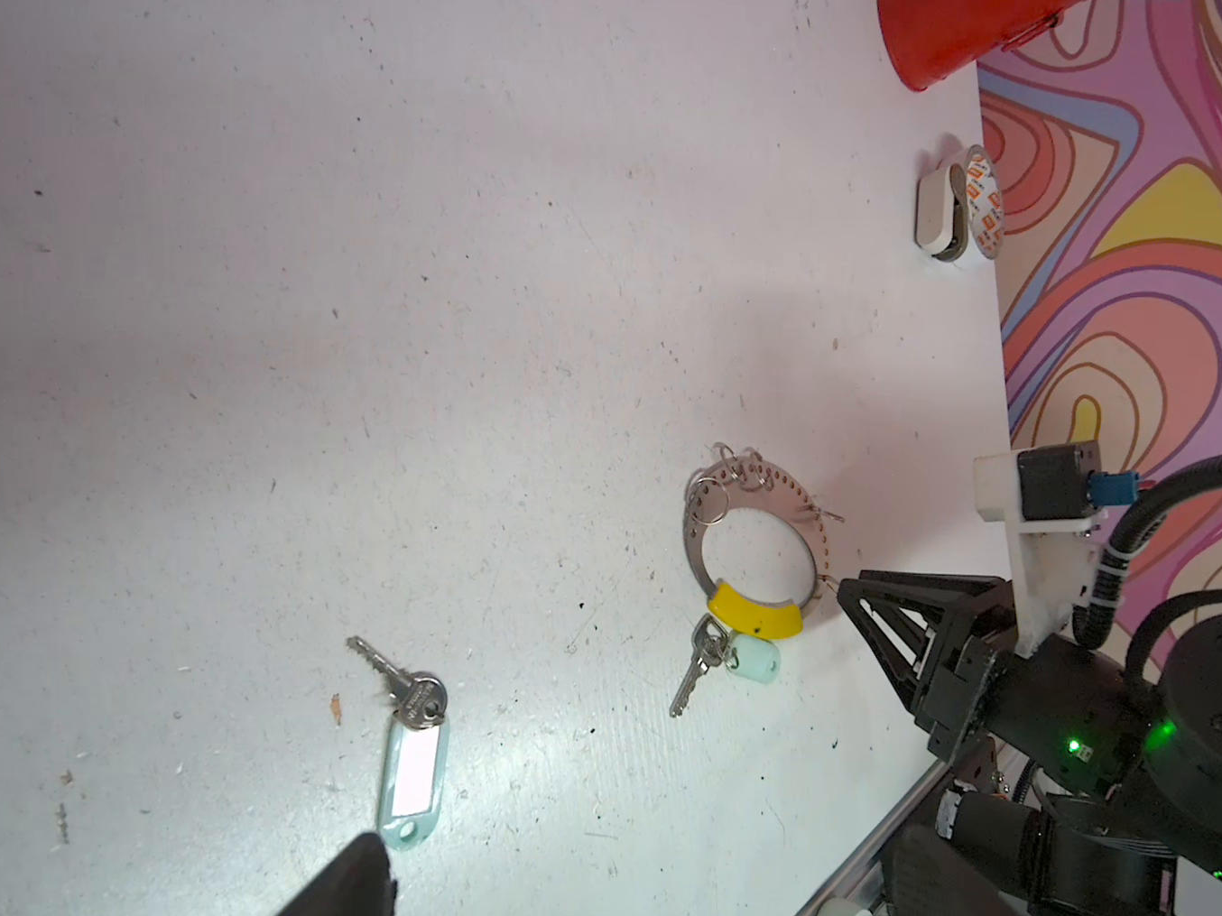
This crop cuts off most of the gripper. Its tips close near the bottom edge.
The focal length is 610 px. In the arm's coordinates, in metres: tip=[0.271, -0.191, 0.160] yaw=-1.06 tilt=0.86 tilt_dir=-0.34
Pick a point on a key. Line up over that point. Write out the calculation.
Key: pixel (708, 633)
Where the gripper would land: (348, 704)
Error right in the image ≈ 0.178 m
Error up in the image ≈ 0.009 m
Image right, in the arm's axes = (cos(yaw), sin(yaw)) = (cos(-1.06), sin(-1.06)) = (0.489, -0.872)
Image up, in the arm's axes = (-sin(yaw), cos(yaw)) = (0.872, 0.489)
Move = error right * image right + error up * image up = 0.178 * (0.489, -0.872) + 0.009 * (0.872, 0.489) = (0.095, -0.151) m
Target = tip + move = (0.271, -0.191) + (0.095, -0.151) = (0.366, -0.342) m
Distance to move = sqrt(0.095^2 + (-0.151)^2) = 0.178 m
Lined up to begin with (within 0.02 m)? 0.178 >= 0.02, so no
